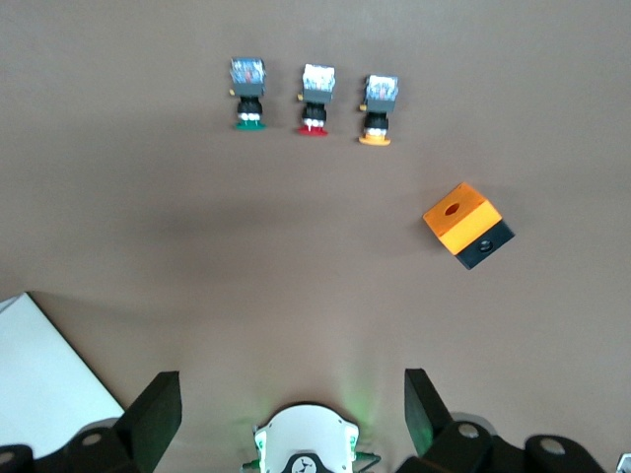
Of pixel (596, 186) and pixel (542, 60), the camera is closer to pixel (542, 60).
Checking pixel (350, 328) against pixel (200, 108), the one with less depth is pixel (200, 108).
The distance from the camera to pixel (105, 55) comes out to 434 millimeters.
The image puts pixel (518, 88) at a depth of 457 millimeters.
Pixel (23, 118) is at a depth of 461 millimeters.
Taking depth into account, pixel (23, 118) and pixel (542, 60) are 628 millimeters apart.
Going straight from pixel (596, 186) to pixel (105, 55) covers 643 millimeters.
